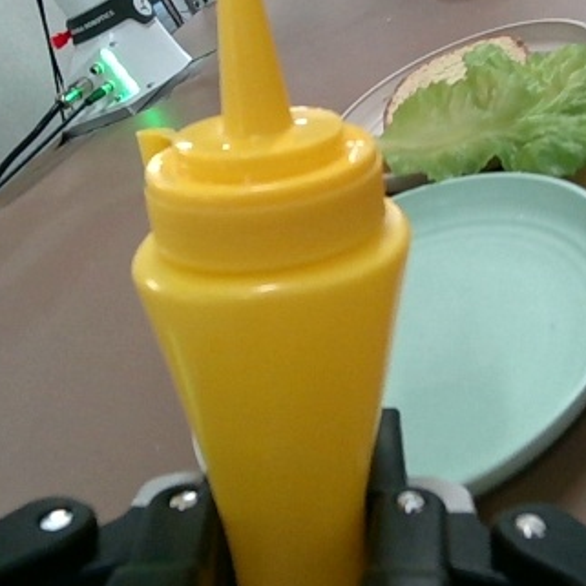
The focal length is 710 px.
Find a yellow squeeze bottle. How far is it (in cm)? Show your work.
Position in the image: (267, 271)
Edges: (133, 279), (397, 290)
Size in pixels = √((397 − 133)² + (290 − 279)²) = 264 px
Actual size ≈ 3.9 cm
Depth = focal length × actual size / size in pixels = 710 × 3.9 / 264 = 10.5 cm
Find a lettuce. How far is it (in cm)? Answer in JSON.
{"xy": [572, 106], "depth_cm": 38.7}
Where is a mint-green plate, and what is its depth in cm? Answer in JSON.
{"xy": [515, 300], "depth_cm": 31.1}
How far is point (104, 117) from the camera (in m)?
1.034
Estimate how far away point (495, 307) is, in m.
0.312
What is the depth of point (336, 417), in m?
0.108
